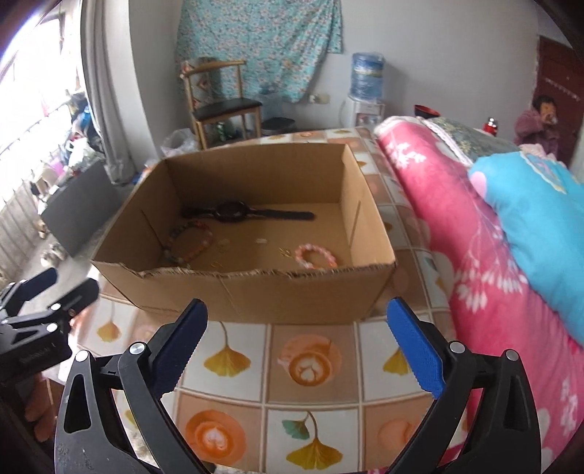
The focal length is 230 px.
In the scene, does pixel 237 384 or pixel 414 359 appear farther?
pixel 237 384

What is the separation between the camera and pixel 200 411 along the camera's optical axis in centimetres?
16.4

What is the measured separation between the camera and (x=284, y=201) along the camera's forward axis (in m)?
0.371

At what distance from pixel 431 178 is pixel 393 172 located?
0.303ft

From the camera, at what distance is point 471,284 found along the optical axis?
0.803 ft

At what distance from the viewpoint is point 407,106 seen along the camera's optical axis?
153.2cm

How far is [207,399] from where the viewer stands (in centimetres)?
17.5

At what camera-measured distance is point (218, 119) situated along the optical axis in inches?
42.04

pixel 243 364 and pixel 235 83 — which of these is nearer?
pixel 243 364

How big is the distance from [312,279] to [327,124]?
1877mm

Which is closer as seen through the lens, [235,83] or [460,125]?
[460,125]

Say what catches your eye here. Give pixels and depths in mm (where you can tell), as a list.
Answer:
- multicoloured bead bracelet (187, 242)
- water dispenser (365, 95)
- blue pillow (540, 226)
- open cardboard box (255, 291): 176 mm
- table (310, 364): 206 mm
- person (540, 123)

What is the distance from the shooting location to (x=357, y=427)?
0.155m

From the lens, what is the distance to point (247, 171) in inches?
12.98

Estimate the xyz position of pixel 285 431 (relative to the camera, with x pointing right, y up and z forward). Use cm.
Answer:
(-1.2, -18.3, 15.6)

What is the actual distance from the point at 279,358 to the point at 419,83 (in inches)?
83.85

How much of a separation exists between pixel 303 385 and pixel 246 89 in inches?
76.06

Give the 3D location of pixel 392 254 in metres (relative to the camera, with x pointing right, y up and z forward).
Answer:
(0.071, -0.011, 0.159)
